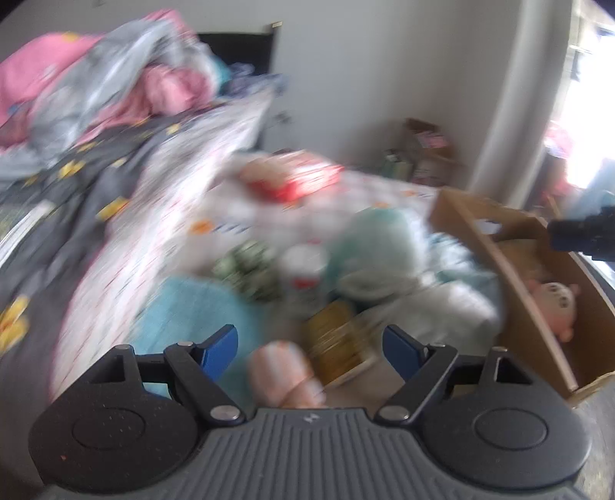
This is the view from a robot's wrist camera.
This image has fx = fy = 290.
<question>Give me the range from the camera to the bed at column 88, row 180. Give it in millimetres. Number only.</question>
<answer>418</answer>
<question>What distance separates the cardboard box at column 496, row 265 from the camera? Give it in millimetres. Number only.</question>
<answer>291</answer>
<question>How far back from the lens is the white cup at column 303, row 269? Give it in millimetres. Number only.</question>
<answer>304</answer>
<question>Which is further into the scene, the pale green plastic bag at column 384, row 250 or the spot at column 364, row 79?</question>
<answer>spot at column 364, row 79</answer>
<question>I need to know: is the teal cloth at column 191, row 312 nearer the camera than the red-and-white wipes pack at column 296, row 177 is? Reply YES or NO.</question>
<answer>YES</answer>
